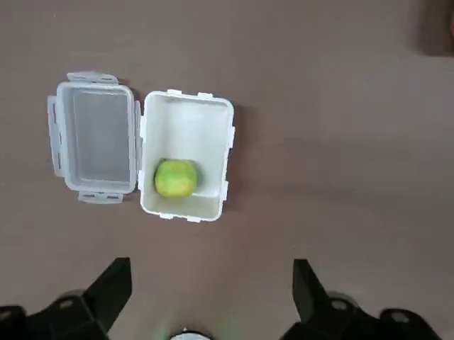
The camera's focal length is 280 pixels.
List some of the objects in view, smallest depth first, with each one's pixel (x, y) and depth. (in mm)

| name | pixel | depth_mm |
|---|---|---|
| green fruit | [173, 178] | 508 |
| clear plastic lid | [93, 118] | 568 |
| white plastic container | [101, 144] | 581 |

